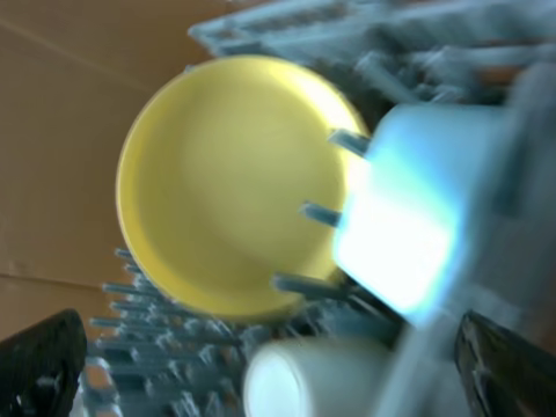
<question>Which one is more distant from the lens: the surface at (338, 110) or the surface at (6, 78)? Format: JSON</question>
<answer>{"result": "surface at (6, 78)"}</answer>
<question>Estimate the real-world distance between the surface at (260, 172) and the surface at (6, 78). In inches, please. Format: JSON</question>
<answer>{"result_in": 20.0}</answer>
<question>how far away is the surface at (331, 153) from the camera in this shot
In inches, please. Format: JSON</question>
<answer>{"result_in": 11.3}</answer>
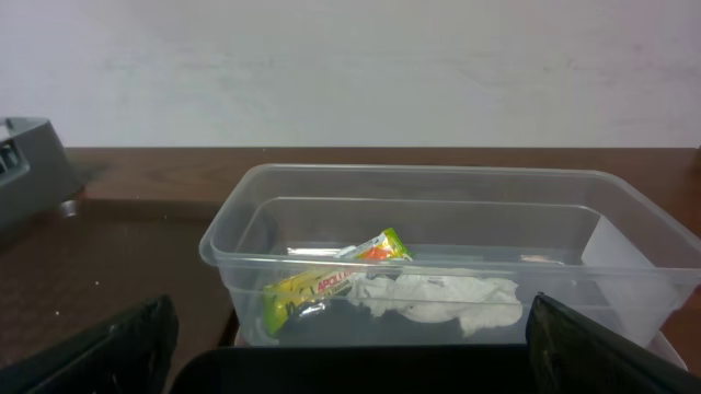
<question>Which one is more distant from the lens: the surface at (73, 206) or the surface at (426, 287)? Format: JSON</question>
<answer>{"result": "surface at (73, 206)"}</answer>
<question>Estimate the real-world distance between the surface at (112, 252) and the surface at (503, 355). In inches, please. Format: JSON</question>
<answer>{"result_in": 15.2}</answer>
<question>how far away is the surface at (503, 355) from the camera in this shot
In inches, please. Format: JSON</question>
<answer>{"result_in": 8.3}</answer>
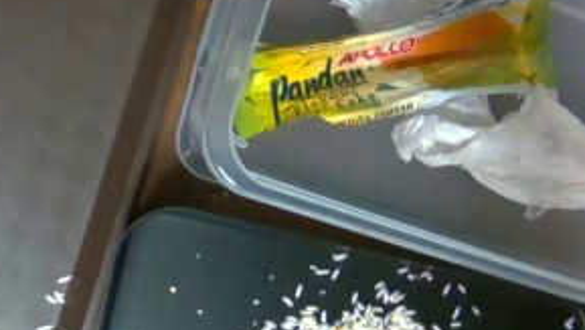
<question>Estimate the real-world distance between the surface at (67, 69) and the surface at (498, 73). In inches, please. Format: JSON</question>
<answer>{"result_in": 7.1}</answer>
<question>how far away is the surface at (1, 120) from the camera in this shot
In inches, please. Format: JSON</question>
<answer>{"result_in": 10.7}</answer>
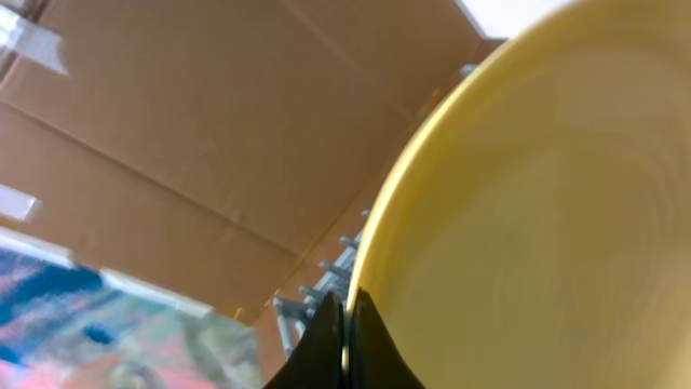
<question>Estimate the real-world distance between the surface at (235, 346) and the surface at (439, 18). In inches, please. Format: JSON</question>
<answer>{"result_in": 33.7}</answer>
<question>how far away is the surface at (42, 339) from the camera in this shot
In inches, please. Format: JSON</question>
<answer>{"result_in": 27.5}</answer>
